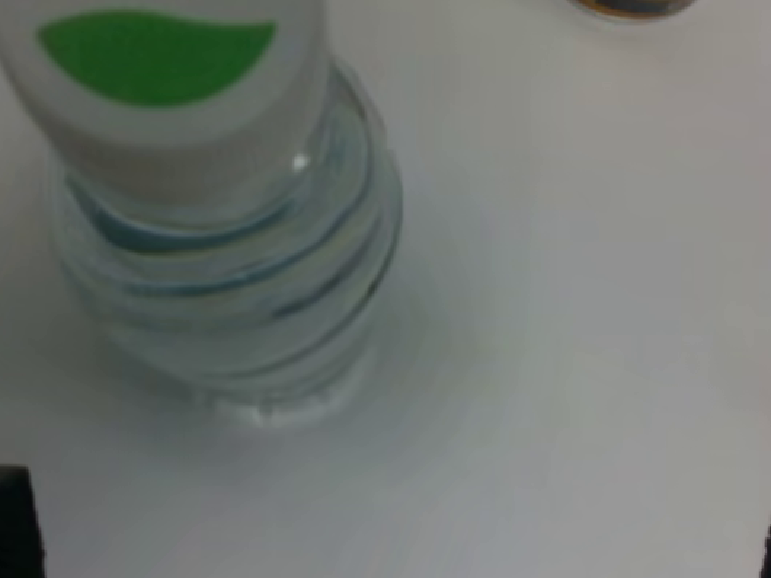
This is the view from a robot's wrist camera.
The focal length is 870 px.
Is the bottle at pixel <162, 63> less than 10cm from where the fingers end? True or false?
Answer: true
